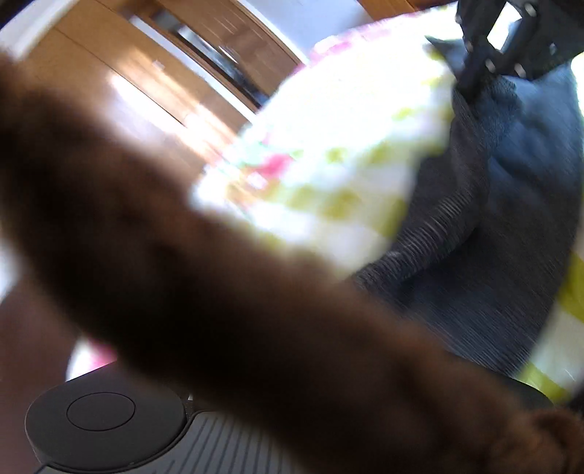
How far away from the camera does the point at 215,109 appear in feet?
6.554

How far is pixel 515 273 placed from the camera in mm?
163

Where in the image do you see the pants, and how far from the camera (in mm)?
[475,226], 210 mm

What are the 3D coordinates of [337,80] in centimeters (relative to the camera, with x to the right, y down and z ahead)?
(13.9, -52.1, 70.0)

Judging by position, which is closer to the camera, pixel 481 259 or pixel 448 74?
pixel 481 259

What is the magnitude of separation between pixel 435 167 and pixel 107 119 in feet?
7.421

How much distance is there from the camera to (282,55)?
2.499 metres

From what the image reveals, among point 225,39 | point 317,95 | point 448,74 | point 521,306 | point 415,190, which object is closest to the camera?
point 521,306

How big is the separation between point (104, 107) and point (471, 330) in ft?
7.909

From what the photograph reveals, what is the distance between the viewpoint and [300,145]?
60.8cm

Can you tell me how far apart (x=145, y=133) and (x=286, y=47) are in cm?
196.2

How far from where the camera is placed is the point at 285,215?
48.6 centimetres

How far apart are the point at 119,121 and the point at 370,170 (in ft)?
6.956

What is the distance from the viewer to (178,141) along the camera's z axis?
1936mm

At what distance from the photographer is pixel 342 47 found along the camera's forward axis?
945 millimetres

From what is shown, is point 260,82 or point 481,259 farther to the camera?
point 260,82

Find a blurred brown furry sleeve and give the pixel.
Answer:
(183, 274)

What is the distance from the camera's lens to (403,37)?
1.925 ft

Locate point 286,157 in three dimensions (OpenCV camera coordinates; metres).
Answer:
(-0.012, -0.228, 0.627)
